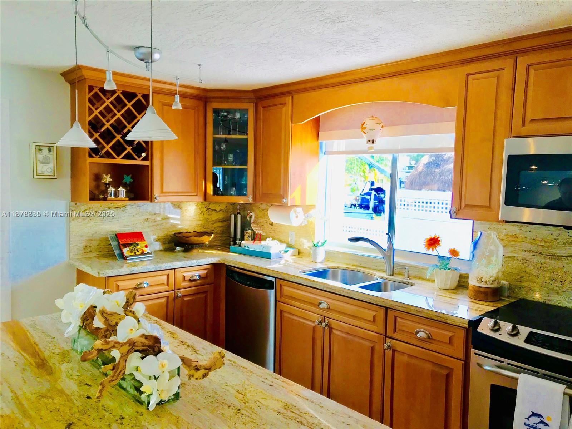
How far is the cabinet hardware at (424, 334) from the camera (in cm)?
239.5
